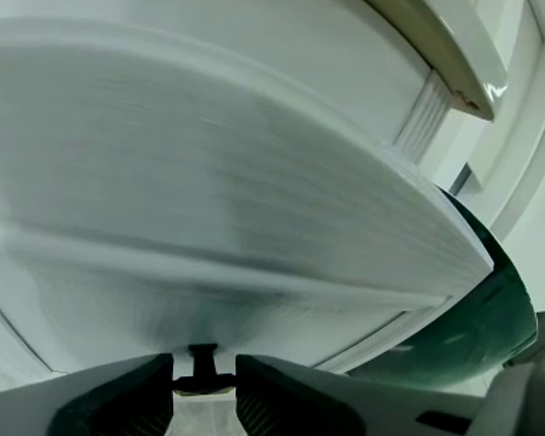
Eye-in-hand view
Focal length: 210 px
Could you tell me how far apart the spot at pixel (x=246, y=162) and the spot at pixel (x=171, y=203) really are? approx. 0.020 meters
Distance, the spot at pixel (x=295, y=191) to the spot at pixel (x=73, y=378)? approx. 0.090 meters
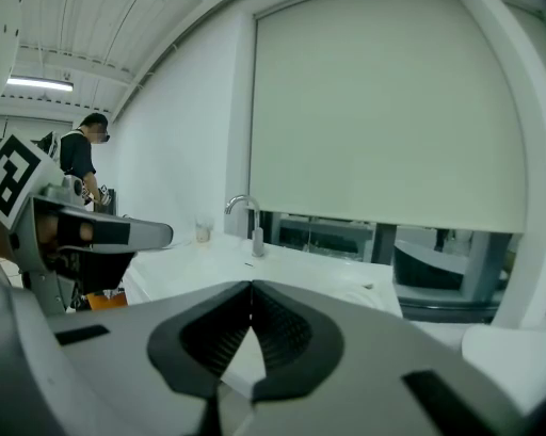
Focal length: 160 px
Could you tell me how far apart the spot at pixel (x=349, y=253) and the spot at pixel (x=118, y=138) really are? approx. 4.073 meters
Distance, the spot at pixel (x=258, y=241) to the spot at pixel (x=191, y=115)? approx. 1.020 meters
